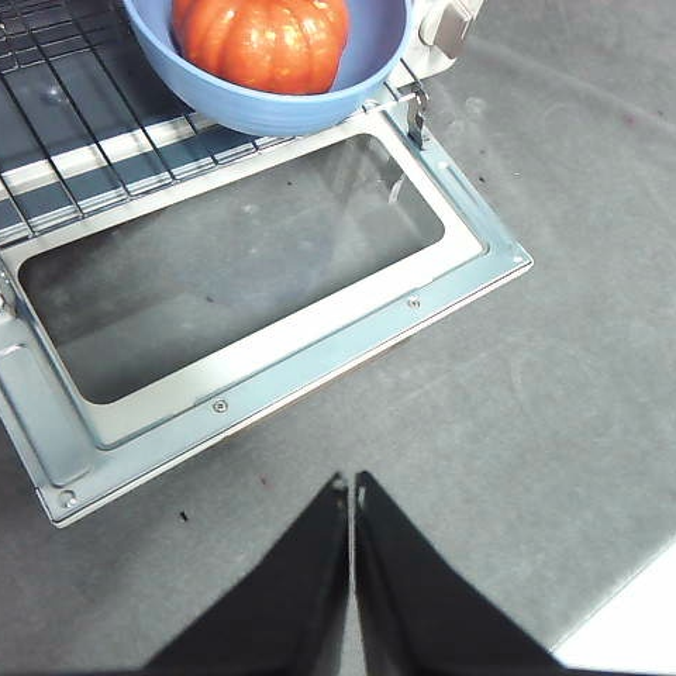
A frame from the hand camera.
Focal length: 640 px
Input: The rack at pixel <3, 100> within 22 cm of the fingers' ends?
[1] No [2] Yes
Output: [1]
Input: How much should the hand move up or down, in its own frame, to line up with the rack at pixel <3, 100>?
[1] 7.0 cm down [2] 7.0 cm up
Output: [2]
